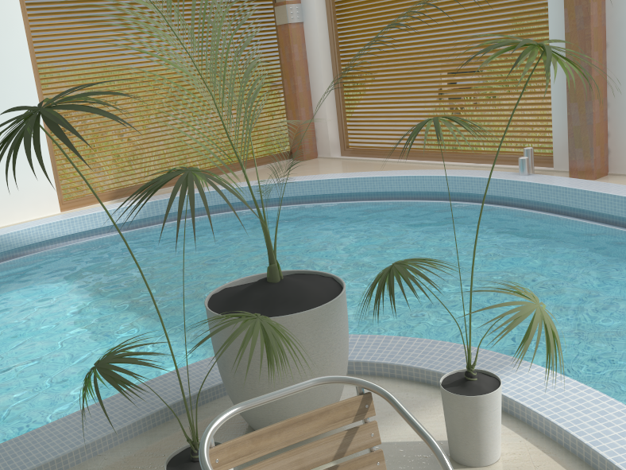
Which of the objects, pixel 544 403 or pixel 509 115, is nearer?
pixel 544 403

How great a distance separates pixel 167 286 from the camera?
6580mm

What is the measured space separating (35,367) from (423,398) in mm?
2992

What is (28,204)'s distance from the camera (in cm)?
906

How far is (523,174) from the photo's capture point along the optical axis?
26.3 ft

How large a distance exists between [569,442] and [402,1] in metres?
8.39

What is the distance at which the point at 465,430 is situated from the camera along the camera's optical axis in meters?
2.86

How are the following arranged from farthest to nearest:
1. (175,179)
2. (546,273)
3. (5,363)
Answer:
1. (175,179)
2. (546,273)
3. (5,363)

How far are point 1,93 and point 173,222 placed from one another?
268 cm

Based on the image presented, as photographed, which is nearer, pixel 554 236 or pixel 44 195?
pixel 554 236

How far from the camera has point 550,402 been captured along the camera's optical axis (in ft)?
10.4

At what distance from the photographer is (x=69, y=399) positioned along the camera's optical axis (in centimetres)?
448

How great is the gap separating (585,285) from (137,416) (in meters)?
3.58

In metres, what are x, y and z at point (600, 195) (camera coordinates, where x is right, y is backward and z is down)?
(2.77, -6.89, -0.39)

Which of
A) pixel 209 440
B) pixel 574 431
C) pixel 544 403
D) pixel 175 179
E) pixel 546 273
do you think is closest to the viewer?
pixel 209 440

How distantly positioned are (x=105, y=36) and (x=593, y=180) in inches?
267

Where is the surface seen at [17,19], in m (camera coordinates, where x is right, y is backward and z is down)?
(-3.72, -8.67, -2.70)

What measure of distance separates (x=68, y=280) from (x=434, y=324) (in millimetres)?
3982

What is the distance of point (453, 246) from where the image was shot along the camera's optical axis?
6817mm

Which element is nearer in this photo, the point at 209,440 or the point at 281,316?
the point at 209,440

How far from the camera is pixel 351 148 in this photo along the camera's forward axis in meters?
11.4

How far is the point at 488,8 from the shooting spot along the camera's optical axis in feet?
30.0

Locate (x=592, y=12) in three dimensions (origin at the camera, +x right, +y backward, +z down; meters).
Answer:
(2.89, -7.33, -2.30)
